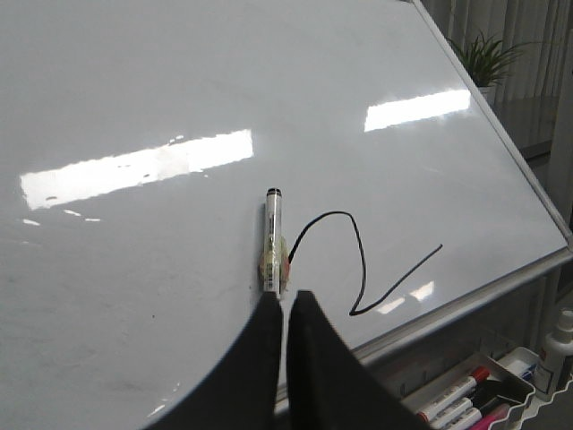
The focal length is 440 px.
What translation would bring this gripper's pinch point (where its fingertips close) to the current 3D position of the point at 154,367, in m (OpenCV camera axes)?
(-0.097, 0.092, 0.209)

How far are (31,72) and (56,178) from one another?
10.4 centimetres

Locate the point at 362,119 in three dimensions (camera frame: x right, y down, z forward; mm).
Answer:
(94, -97, 551)

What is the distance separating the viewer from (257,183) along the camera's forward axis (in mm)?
436

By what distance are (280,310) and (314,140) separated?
410 mm

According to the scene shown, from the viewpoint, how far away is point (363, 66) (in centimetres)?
60.2

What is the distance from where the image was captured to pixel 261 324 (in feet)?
0.30

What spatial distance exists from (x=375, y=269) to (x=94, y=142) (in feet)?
0.96

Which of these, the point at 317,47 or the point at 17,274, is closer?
the point at 17,274

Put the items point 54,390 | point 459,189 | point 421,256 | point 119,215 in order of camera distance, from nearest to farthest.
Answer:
1. point 54,390
2. point 119,215
3. point 421,256
4. point 459,189

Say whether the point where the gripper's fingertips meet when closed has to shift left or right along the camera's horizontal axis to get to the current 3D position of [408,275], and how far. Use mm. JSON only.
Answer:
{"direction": "right", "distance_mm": 130}

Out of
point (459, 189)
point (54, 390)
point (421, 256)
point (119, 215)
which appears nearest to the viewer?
point (54, 390)

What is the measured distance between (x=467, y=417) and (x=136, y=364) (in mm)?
411

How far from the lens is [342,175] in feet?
1.61

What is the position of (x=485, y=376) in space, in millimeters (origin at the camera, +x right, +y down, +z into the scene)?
(265, 240, 596)

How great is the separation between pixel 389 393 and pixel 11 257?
1.064 feet

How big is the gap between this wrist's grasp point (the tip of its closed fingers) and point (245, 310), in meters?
0.27

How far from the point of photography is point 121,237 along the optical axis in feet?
1.17

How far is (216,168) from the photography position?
423mm

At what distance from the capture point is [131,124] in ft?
1.32

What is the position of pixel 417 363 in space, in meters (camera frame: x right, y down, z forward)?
(0.160, 0.204, 0.545)

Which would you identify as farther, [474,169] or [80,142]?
[474,169]

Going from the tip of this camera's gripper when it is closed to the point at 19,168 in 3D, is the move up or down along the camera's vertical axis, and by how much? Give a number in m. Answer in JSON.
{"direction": "up", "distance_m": 0.055}

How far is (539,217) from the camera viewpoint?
62.6 cm

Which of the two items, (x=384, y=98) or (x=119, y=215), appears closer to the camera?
(x=119, y=215)

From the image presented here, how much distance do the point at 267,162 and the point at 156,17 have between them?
0.20m

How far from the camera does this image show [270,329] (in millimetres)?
91
